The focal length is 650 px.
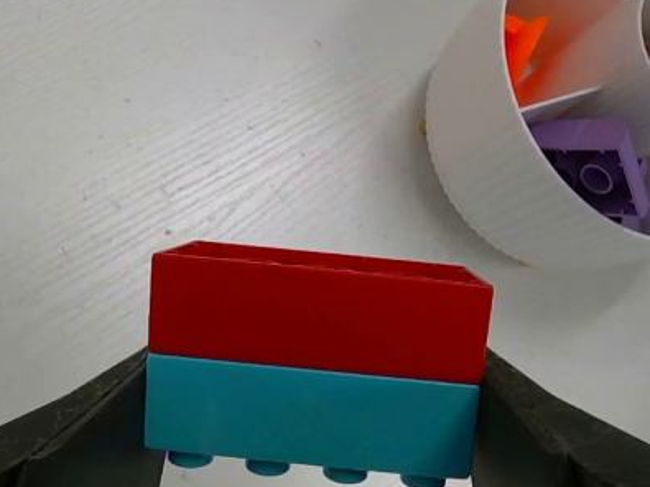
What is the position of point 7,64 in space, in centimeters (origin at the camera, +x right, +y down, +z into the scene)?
(-13.9, -7.8, 28.8)

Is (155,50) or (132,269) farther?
(155,50)

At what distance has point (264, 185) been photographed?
0.310m

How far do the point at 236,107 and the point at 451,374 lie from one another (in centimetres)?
22.4

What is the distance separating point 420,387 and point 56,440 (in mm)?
63

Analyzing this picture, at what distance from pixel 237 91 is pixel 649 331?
0.259m

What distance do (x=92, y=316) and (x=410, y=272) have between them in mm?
180

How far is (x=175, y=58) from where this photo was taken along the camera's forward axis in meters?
0.311

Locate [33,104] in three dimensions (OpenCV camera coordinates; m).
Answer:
(-0.127, -0.060, 0.287)

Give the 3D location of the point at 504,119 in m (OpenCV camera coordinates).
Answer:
(0.070, -0.048, 0.252)

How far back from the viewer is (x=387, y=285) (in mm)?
119

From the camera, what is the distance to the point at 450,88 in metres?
0.289

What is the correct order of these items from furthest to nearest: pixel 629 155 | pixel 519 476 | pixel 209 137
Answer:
pixel 209 137 > pixel 629 155 > pixel 519 476

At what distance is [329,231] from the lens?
0.314 m

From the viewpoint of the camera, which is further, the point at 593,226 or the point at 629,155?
the point at 593,226

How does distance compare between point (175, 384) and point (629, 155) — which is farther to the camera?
point (629, 155)

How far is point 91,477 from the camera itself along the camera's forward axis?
0.102m

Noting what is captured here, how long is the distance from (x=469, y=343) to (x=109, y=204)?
8.28 inches

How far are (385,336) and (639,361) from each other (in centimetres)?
28.7

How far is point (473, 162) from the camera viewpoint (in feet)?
0.917

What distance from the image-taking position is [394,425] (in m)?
0.120

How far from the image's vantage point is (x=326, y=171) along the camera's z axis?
320 mm

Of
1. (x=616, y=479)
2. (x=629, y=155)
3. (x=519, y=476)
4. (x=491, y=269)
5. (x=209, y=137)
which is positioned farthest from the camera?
(x=491, y=269)
